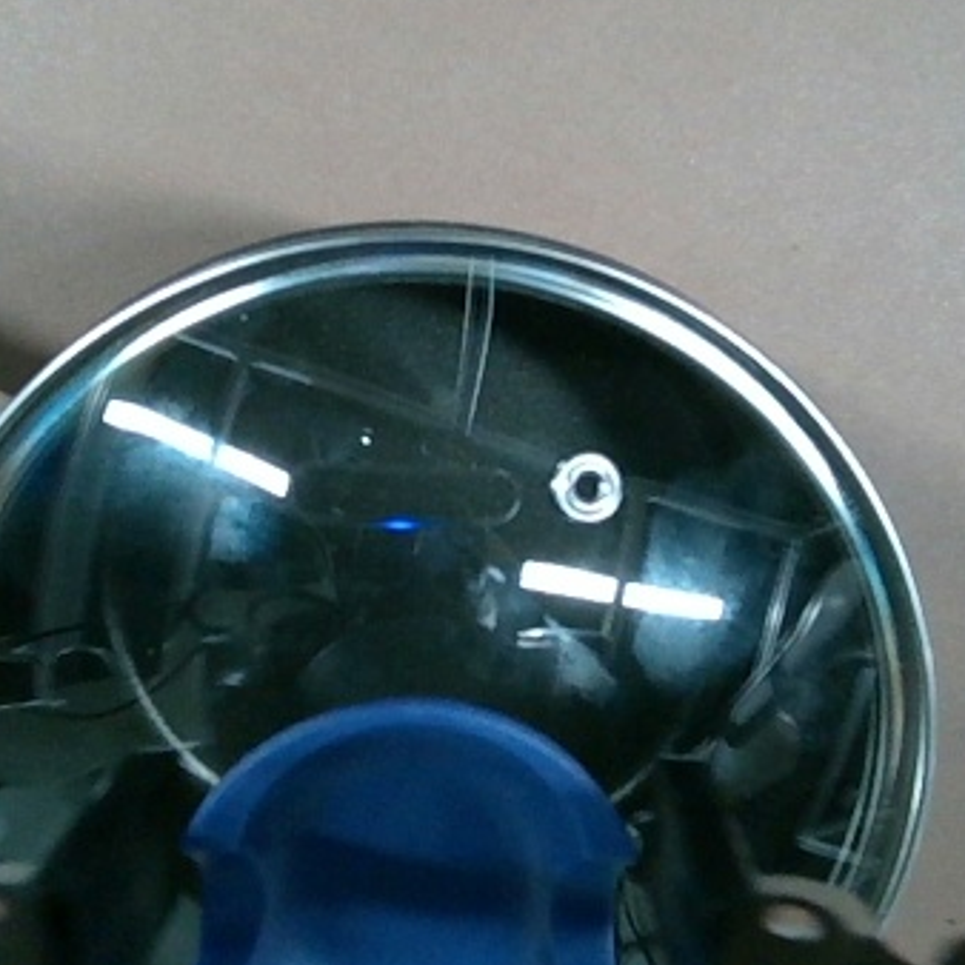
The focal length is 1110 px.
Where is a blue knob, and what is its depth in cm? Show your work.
Position in the image: (409, 869)
Edge pixels: (201, 899), (615, 899)
Size in pixels = 615 − 201 = 414 px
Actual size ≈ 5.2 cm
Depth = focal length × actual size / size in pixels = 1110 × 5.2 / 414 = 13.9 cm
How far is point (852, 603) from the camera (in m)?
0.177
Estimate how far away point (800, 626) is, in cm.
18.1
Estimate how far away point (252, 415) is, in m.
0.181
